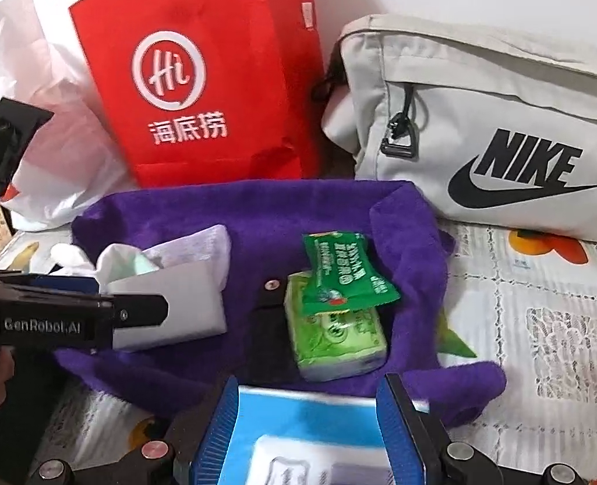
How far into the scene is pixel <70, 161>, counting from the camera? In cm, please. 36.8 centimetres
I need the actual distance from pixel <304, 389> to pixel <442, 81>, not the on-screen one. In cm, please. 24.8 centimetres
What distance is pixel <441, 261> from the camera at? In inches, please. 9.2 inches
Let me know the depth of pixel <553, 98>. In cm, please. 22.1 centimetres
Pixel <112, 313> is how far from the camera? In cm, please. 13.7 centimetres
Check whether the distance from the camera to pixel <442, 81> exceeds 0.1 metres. yes
